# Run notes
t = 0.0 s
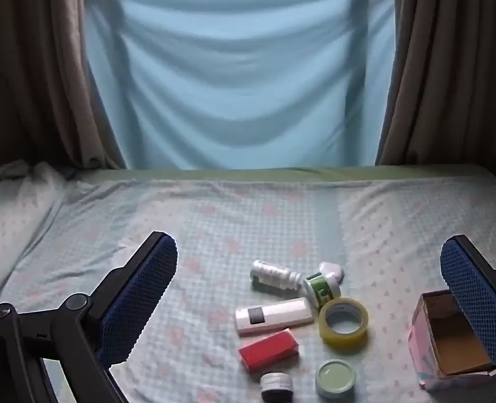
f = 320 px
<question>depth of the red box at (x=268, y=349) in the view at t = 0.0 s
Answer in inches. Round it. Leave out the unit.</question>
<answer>21</answer>
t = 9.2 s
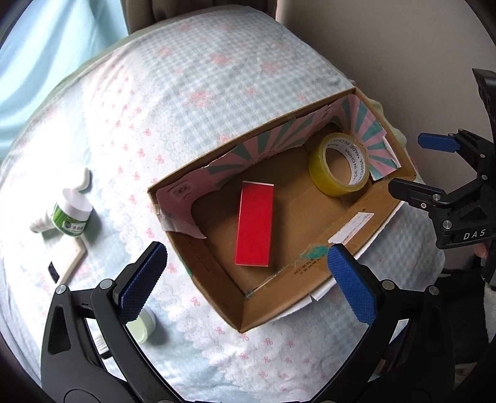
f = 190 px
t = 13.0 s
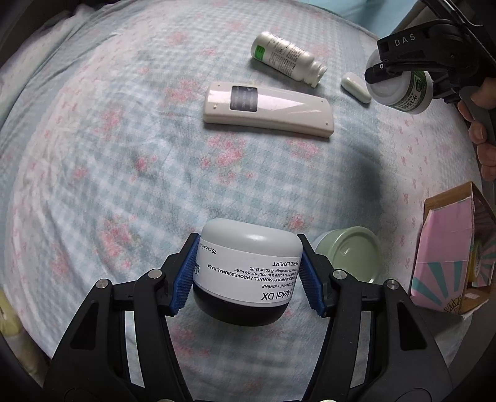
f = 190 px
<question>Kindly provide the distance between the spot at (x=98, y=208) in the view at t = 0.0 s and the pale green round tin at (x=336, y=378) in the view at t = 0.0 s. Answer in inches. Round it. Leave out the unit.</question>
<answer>33</answer>
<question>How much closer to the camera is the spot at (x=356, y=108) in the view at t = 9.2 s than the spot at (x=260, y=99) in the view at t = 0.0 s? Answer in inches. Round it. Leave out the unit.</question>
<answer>35</answer>
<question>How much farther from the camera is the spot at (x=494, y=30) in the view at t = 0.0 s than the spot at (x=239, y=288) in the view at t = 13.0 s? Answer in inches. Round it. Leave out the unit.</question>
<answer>23</answer>
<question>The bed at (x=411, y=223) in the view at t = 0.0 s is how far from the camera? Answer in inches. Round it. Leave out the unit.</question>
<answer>30</answer>
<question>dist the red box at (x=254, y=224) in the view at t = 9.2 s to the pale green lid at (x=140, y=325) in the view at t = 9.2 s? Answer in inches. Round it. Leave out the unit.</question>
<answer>9</answer>
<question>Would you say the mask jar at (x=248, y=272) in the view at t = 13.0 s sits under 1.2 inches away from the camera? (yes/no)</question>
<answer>No</answer>
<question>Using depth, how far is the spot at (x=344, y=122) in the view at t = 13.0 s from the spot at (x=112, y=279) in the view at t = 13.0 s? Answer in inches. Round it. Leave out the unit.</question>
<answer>13</answer>
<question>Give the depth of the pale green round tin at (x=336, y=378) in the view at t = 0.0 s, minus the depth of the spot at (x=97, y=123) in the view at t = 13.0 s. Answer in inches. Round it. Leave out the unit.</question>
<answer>11</answer>
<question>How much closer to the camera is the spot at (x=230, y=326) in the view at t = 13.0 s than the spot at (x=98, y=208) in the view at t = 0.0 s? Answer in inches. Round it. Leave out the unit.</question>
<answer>32</answer>
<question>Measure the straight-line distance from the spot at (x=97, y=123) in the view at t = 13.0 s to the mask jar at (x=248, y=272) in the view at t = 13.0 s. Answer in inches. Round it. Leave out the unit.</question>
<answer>10</answer>
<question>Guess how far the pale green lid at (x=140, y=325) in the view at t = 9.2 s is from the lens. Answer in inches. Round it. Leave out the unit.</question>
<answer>7</answer>
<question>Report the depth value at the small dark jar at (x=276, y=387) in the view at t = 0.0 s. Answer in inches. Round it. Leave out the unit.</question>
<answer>18</answer>
